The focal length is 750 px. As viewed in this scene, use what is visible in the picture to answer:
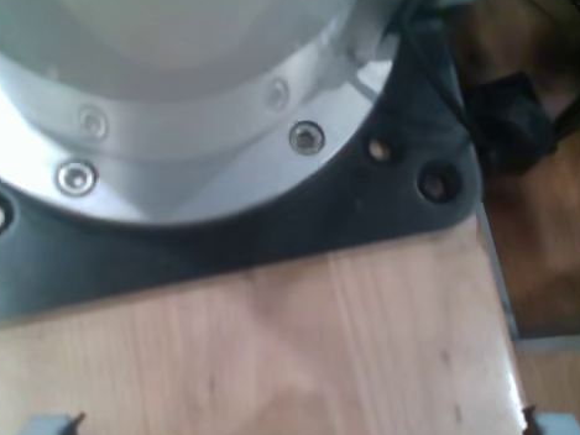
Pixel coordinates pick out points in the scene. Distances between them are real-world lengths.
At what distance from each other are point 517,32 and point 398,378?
3.157 feet

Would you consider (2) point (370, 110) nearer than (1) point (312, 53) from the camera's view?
No

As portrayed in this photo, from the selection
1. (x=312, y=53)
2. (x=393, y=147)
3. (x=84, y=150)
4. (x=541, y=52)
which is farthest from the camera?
(x=541, y=52)

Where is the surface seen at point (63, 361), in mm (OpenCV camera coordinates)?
(-54, 35, 184)

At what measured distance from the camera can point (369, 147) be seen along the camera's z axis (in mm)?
180

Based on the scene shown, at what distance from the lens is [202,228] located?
174mm

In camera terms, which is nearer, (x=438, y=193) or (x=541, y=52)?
(x=438, y=193)

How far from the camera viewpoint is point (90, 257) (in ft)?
0.598

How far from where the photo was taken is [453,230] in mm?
201

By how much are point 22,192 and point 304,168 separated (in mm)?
63

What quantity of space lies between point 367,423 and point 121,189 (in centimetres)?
8.5

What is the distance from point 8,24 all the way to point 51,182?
0.082 metres

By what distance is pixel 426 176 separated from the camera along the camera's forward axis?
201 mm

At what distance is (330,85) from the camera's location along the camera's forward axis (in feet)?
0.463

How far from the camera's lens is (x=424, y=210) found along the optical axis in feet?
0.648

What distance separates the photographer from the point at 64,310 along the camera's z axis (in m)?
0.186

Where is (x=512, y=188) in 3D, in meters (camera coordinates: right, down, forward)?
(0.303, -0.040, 1.018)

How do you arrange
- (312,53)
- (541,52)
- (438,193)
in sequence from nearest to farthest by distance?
(312,53), (438,193), (541,52)

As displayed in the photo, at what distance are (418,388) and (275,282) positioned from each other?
0.046 m

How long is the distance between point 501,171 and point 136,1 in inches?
5.72

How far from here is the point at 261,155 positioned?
0.158 meters

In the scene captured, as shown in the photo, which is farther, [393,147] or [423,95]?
[423,95]

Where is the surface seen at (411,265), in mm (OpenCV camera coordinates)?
(32, 13, 199)
